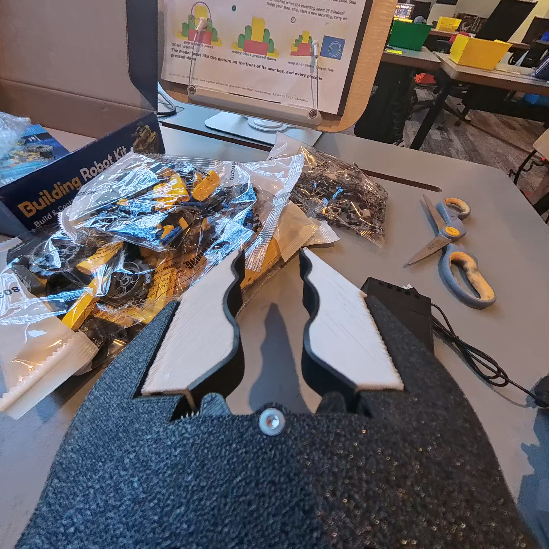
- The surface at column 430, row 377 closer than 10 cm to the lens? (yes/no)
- yes
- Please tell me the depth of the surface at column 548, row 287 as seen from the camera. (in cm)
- 26.7 cm
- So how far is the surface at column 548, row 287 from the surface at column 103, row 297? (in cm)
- 44.9 cm
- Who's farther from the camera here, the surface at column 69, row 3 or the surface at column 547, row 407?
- the surface at column 69, row 3
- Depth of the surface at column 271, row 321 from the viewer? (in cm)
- 20.3 cm
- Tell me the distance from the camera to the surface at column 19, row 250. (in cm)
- 17.4 cm
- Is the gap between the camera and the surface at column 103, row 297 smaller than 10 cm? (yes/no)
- no
